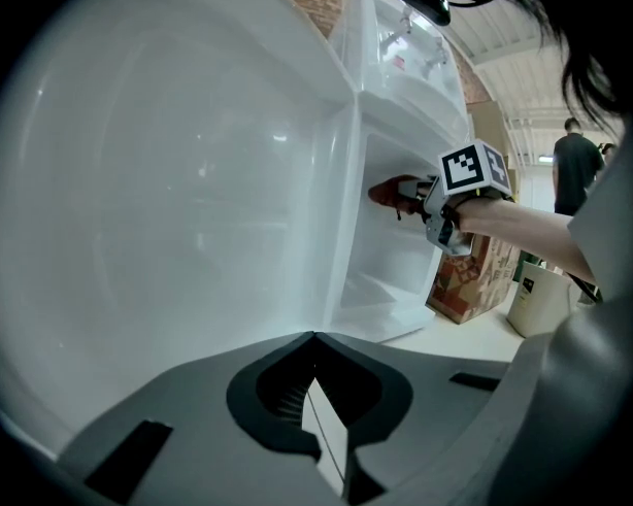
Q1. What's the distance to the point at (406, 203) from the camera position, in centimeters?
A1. 26.9 cm

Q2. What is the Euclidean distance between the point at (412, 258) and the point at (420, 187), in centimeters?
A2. 19.6 cm

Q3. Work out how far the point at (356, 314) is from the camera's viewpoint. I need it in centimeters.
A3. 27.1 cm

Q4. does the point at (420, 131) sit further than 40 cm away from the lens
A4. no

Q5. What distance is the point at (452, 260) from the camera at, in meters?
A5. 0.395 m

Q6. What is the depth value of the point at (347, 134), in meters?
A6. 0.155 m

